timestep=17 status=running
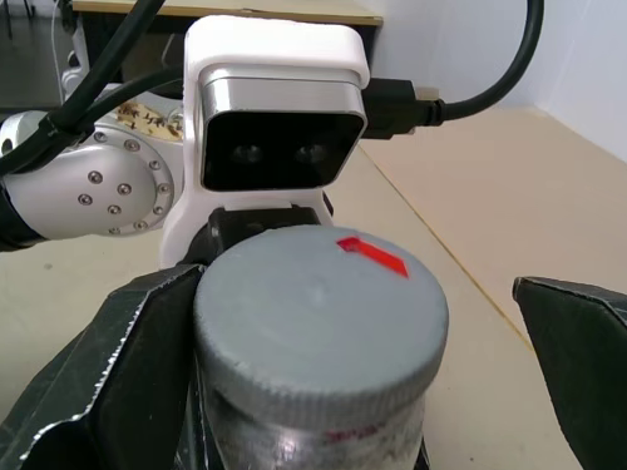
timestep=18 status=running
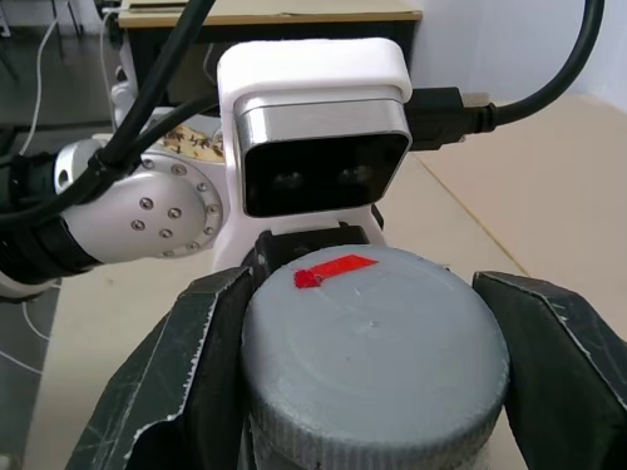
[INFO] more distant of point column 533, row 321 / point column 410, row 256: point column 410, row 256
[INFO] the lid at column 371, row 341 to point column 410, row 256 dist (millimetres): 26
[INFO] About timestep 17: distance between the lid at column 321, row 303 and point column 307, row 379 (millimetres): 17
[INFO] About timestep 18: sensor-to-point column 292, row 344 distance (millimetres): 83
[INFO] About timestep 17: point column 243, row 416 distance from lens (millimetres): 80
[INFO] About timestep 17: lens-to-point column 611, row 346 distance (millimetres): 71
